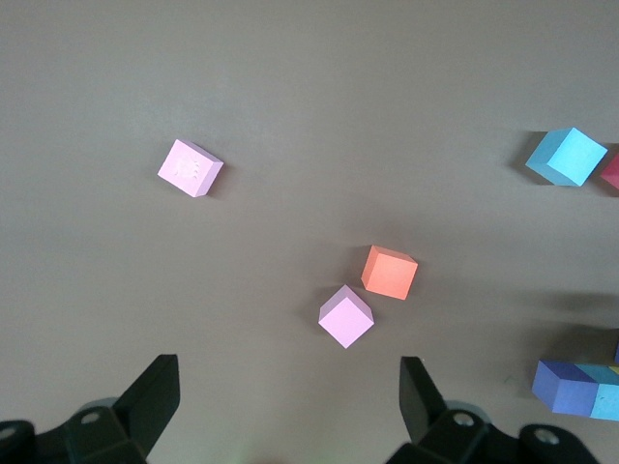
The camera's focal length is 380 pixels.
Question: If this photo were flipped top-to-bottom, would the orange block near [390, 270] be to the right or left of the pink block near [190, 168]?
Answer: Right.

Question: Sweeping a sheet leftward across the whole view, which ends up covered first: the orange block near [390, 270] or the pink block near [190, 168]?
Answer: The orange block.

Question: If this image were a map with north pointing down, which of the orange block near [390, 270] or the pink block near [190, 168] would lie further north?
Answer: The orange block.

